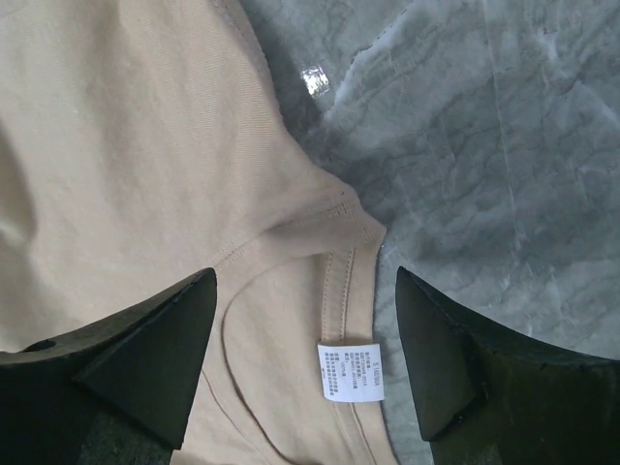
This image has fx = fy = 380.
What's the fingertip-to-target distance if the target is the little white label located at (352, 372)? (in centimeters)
Around 6.7 cm to the little white label located at (352, 372).
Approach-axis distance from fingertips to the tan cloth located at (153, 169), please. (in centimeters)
5.3 cm more.
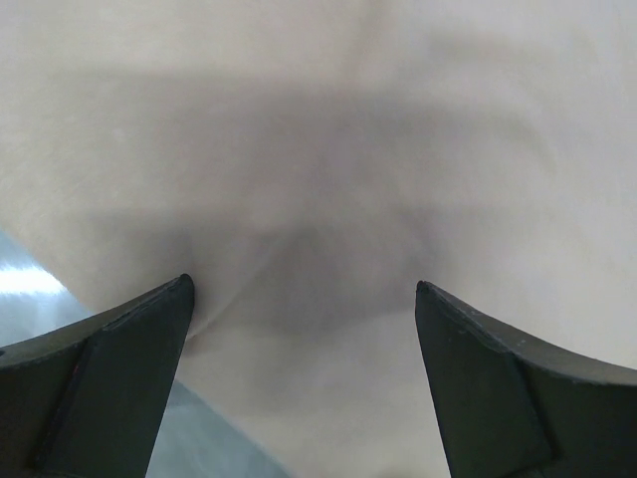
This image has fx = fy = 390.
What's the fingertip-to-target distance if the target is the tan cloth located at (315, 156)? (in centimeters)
Around 5.1 cm to the tan cloth located at (315, 156).
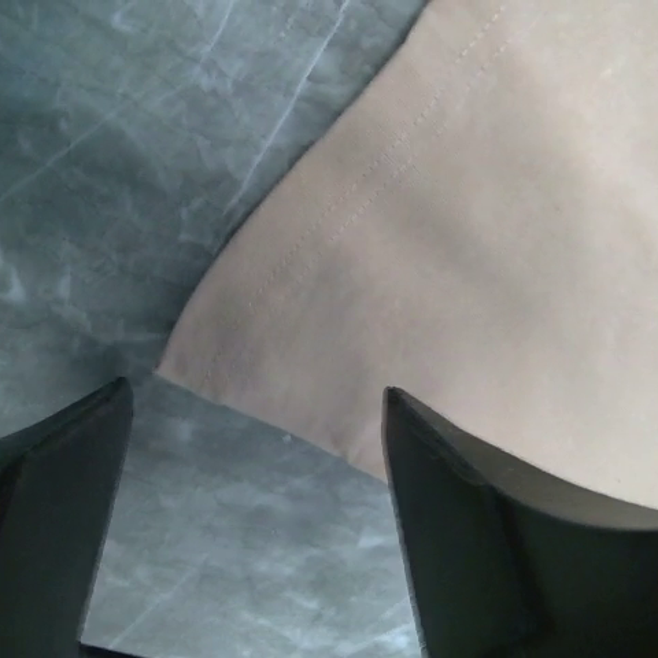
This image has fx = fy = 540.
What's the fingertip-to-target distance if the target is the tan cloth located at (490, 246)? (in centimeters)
Around 8.4 cm to the tan cloth located at (490, 246).
